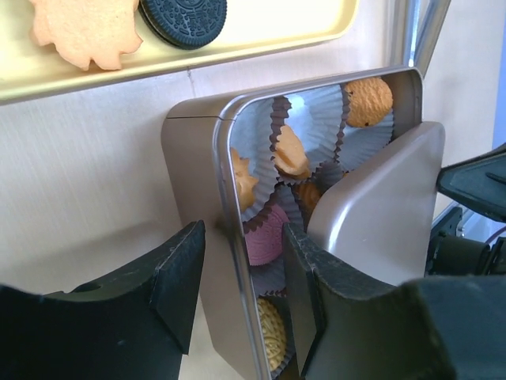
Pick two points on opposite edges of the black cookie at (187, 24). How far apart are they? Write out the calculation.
Physical size ≈ 3.8 cm
Opposite edges: (148, 24), (223, 24)
Size in the image = 223 - 148 = 75 px
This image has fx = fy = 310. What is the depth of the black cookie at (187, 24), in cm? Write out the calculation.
Depth = focal length × physical size / size in the image = 310 × 3.8 / 75 = 15.7 cm
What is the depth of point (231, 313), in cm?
16.8
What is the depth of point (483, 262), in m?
0.385
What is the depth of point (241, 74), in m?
0.191
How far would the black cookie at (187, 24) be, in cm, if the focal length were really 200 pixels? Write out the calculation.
Depth = focal length × physical size / size in the image = 200 × 3.8 / 75 = 10.1 cm
